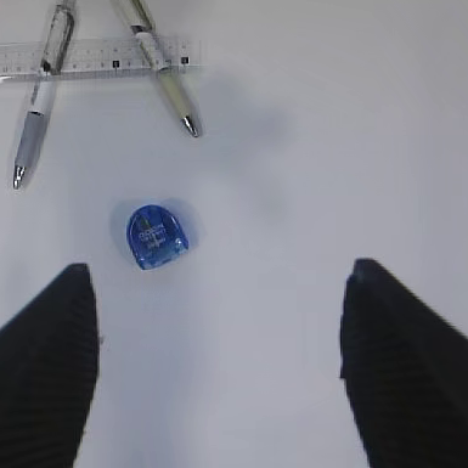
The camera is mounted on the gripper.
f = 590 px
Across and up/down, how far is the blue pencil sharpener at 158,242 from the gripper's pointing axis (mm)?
left 34 mm / down 146 mm
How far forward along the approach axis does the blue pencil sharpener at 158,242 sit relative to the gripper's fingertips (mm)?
about 239 mm
